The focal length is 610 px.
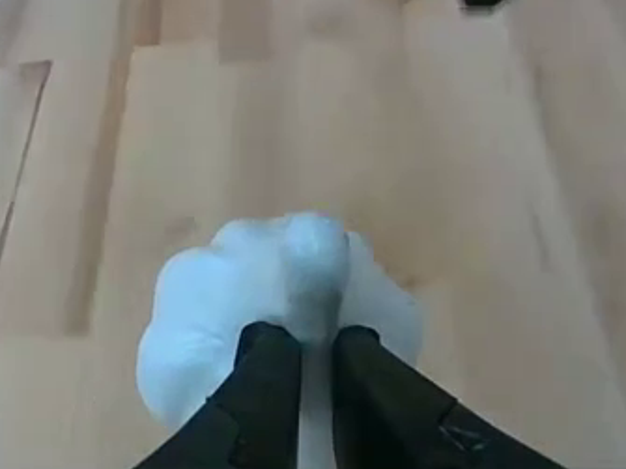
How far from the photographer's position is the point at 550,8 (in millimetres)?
288

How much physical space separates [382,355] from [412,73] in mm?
205

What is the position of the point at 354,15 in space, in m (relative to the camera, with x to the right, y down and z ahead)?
(0.019, -0.106, 0.298)

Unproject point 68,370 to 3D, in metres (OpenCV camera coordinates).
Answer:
(-0.088, 0.049, 0.210)

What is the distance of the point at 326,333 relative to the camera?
106 mm

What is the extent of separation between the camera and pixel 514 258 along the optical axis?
22.1 centimetres

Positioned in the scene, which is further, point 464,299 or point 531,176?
point 531,176

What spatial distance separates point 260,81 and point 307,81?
0.022 m

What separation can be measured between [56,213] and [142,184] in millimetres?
39

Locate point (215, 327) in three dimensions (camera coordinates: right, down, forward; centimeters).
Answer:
(-1.9, 1.8, 11.6)

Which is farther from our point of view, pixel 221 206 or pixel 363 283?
pixel 221 206

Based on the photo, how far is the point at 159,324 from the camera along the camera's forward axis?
0.124 meters

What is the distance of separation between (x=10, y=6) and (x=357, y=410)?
0.342m

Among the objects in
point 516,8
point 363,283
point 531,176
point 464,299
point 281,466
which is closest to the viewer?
point 281,466

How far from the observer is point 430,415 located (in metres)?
0.072

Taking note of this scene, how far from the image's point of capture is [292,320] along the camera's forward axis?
107mm

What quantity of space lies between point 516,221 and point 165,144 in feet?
0.486

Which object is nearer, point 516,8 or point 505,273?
point 505,273

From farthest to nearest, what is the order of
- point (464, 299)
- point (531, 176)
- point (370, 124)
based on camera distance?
point (370, 124), point (531, 176), point (464, 299)

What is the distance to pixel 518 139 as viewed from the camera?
0.249 meters

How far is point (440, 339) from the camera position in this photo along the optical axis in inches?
8.14

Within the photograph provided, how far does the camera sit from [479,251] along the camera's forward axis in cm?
22.4

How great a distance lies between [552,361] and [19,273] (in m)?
0.199
